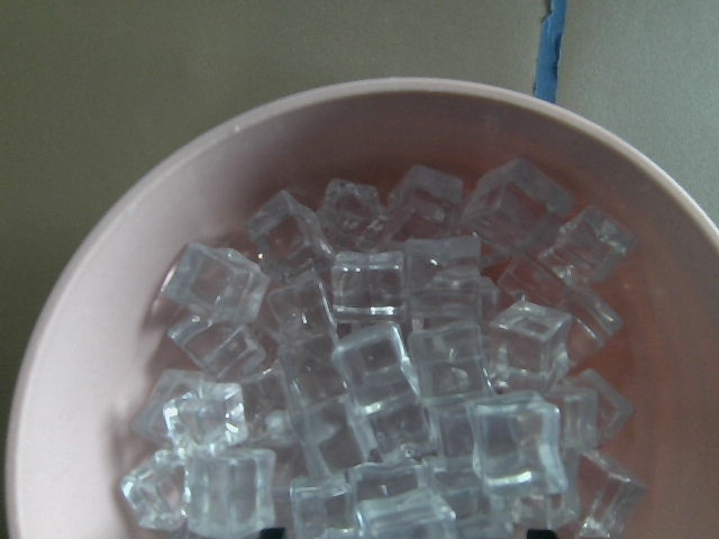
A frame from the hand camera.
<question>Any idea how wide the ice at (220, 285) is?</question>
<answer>It measures about 3 cm.</answer>
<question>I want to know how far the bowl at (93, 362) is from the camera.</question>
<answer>The bowl at (93, 362) sits about 15 cm away.</answer>
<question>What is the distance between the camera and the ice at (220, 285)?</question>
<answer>I'd say 17 cm.</answer>
